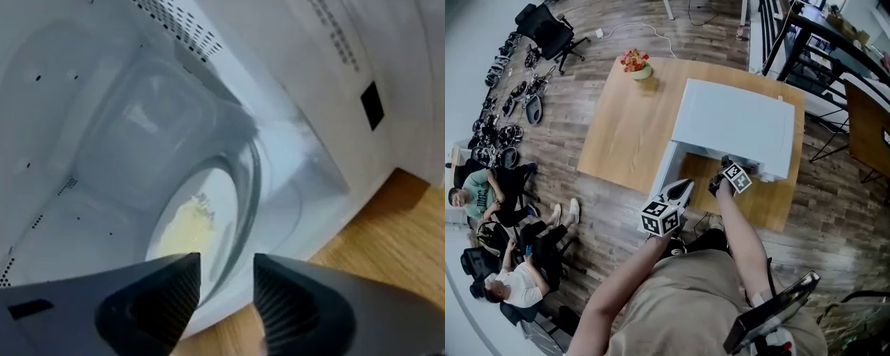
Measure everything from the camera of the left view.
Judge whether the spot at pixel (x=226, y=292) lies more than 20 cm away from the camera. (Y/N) N.
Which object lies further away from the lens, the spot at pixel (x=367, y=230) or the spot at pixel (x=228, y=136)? spot at pixel (x=228, y=136)
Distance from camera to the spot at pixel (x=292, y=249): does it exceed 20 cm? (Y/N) N.
